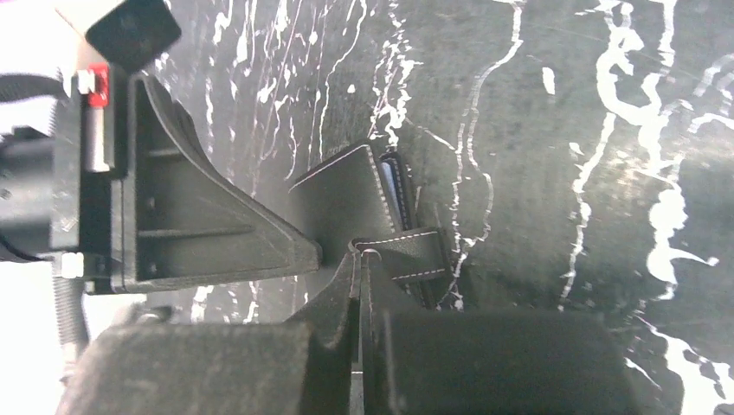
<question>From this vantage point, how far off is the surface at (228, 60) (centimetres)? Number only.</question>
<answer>29</answer>
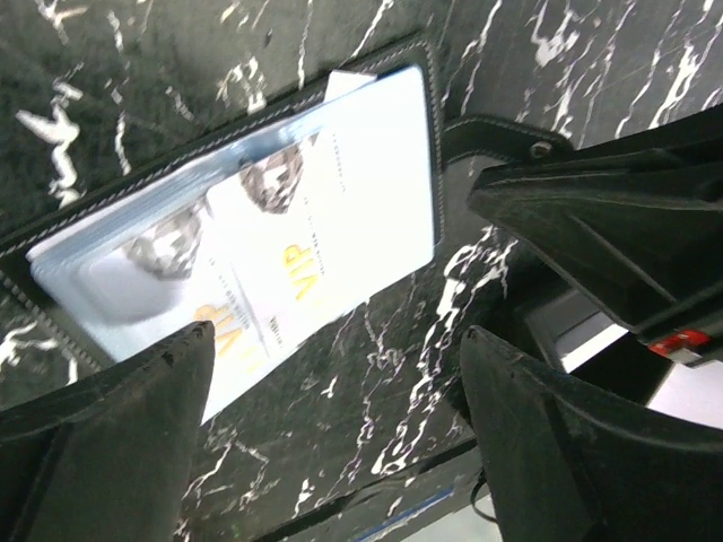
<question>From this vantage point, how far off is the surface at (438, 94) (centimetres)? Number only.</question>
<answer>19</answer>
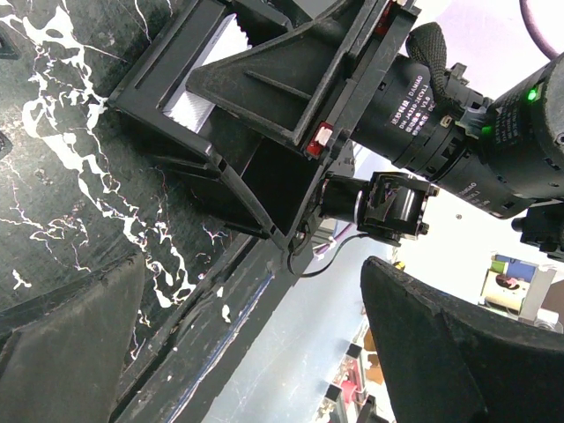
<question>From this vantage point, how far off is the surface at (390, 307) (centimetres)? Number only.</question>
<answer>12</answer>
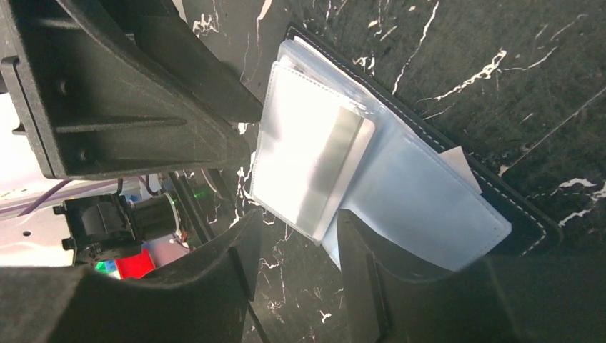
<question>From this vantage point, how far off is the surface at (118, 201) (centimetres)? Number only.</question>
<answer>41</answer>
